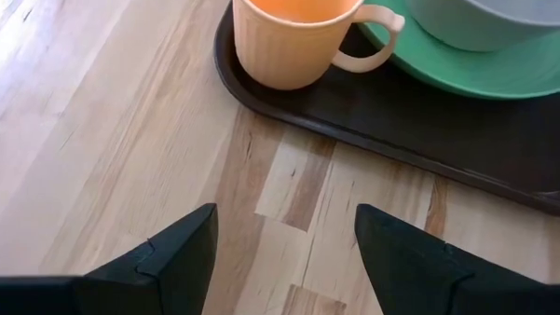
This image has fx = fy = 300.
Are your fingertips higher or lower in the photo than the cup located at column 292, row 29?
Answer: Lower.
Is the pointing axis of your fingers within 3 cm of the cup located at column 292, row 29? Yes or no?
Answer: No.
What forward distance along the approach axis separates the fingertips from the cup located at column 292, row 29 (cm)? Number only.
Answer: 10.0
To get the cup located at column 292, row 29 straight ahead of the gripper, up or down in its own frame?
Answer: up
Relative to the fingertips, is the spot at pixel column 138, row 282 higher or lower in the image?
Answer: Lower.
